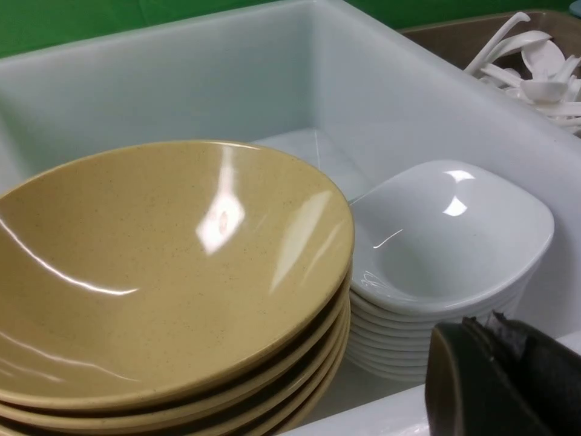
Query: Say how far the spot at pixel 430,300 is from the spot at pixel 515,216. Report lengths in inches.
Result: It comes to 3.5 in.
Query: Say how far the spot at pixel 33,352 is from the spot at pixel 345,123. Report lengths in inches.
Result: It comes to 16.6 in.
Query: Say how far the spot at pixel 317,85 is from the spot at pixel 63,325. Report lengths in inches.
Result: It comes to 17.1 in.
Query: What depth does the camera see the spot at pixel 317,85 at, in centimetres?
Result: About 66.0 cm.
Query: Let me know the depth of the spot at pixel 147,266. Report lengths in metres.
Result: Its depth is about 0.372 m.
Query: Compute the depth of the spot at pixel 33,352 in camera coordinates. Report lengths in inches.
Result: Its depth is about 11.6 in.
